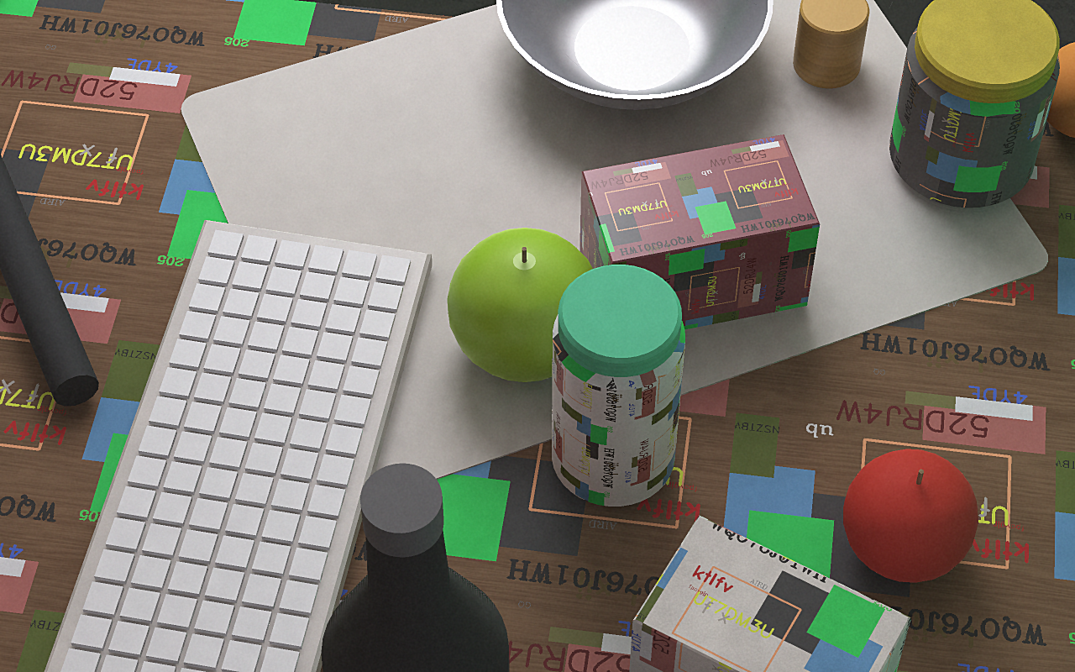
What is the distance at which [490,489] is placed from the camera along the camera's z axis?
3.902ft

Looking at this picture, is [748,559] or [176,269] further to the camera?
[176,269]

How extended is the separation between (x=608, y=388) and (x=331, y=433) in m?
0.17

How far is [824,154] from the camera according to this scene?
132.2 centimetres

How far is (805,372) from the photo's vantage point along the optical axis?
4.045 ft

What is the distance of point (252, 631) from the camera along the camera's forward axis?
3.673ft

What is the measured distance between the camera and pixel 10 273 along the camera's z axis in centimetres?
124.5

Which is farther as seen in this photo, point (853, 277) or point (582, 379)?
point (853, 277)

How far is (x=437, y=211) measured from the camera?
1.30 meters

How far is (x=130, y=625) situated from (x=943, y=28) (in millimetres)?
535

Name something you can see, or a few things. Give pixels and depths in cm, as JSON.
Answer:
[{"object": "cylinder", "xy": [830, 41], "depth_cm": 131.9}]

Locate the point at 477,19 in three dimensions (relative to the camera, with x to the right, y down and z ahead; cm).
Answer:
(-3.6, -19.2, 138.6)

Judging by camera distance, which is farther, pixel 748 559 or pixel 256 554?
pixel 256 554

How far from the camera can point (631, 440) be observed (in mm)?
1126

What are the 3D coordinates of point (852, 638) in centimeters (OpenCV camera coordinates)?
(13.0, 12.5, 94.5)

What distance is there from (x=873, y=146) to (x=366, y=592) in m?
0.56

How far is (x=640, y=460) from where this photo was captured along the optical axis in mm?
1144

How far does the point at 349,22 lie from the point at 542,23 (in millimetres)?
119
